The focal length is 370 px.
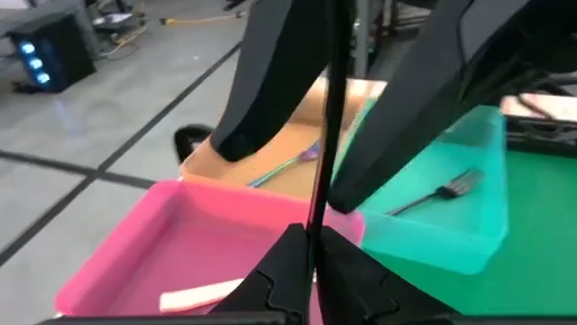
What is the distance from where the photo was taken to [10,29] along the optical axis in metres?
2.684

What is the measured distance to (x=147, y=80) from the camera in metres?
2.938

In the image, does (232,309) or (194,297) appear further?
(194,297)

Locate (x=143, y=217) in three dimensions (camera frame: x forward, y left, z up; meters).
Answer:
(0.418, 0.169, -0.064)

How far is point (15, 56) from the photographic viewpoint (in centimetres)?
287.2

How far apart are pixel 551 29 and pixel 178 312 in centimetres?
37.5

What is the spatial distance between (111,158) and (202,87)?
929 millimetres

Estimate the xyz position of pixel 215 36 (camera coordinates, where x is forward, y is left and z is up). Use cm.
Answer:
(363.0, 72.1, 123.7)

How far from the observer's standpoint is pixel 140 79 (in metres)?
2.971

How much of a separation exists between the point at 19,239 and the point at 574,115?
6.737 feet

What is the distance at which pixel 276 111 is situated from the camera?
0.312ft

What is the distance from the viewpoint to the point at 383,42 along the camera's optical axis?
2.571 m

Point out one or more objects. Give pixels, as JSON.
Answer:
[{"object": "slim dark black metal fork", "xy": [335, 106]}]

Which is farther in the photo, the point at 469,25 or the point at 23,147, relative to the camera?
the point at 23,147

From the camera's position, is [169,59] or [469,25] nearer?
[469,25]

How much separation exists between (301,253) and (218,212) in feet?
1.260

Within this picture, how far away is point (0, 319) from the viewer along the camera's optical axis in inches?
51.70

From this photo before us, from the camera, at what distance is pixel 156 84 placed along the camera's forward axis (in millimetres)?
2884
